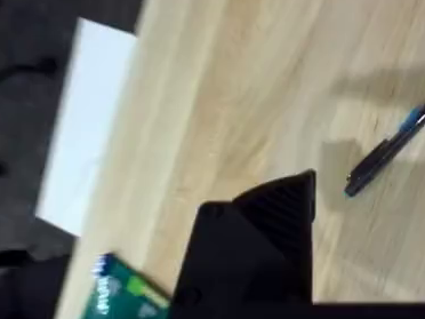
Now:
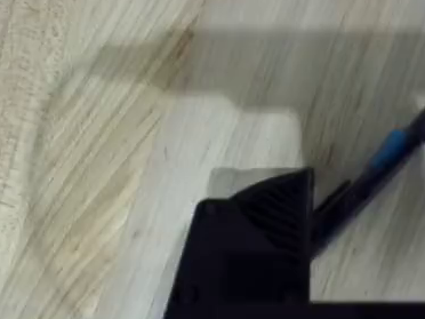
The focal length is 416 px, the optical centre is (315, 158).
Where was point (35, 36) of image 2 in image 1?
[227, 67]
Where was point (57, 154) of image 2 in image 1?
[234, 127]
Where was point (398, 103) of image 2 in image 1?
[416, 93]
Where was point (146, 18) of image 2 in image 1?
[278, 54]
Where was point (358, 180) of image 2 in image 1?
[391, 140]
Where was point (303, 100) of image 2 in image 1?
[359, 94]
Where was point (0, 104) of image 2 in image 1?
[210, 102]
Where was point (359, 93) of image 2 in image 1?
[392, 88]
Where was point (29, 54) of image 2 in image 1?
[224, 77]
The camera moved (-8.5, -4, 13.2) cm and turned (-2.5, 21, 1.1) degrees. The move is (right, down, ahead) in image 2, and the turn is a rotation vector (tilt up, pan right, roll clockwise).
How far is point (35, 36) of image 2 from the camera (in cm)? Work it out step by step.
Same point in image 1: (227, 67)
Lens distortion: small
With the camera's turn undone = (227, 67) rotated by (2.5, -21, -1.1) degrees = (41, 34)
Parallax in x = 41 − 35 = 6 px, too small to triangulate
Estimated depth ≈ 19.5 cm
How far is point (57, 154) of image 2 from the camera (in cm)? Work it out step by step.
Same point in image 1: (234, 127)
Lens distortion: small
With the camera's turn undone = (234, 127) rotated by (2.5, -21, -1.1) degrees = (53, 106)
Parallax in y = 106 − 154 = -48 px
Pixels from centre = 106 − 158 = -52 px
Depth = (focal length × move down − pixels from centre × move ahead) ÷ parallax = (416 × (-4) − (-52) × 13.2) ÷ (-48) = (-1664 − (-686.4)) ÷ (-48) = -977.6 ÷ (-48) = 20.4 cm
